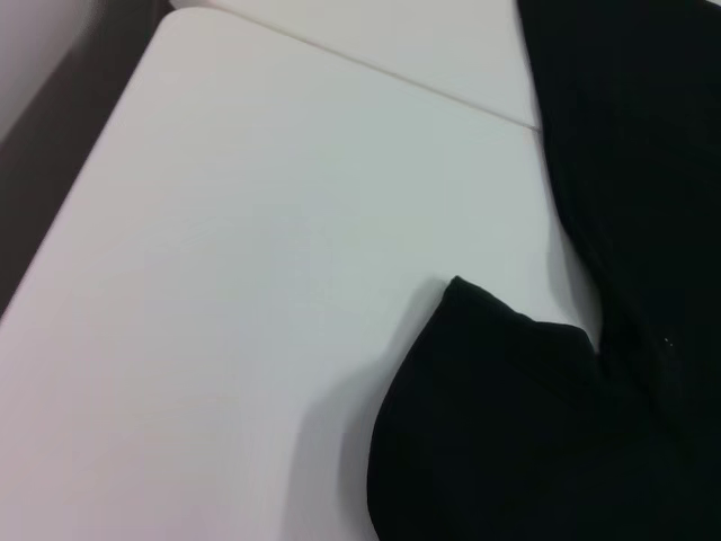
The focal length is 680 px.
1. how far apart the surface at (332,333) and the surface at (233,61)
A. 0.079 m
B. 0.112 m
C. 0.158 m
C
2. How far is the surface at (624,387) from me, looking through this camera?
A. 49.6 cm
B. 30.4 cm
B
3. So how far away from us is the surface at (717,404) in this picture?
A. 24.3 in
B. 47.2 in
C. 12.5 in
C
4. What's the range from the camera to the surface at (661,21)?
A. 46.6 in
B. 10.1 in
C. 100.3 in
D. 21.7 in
D
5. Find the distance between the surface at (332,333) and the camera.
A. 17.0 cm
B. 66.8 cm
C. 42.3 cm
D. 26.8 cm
D
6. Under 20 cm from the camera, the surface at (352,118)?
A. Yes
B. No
B
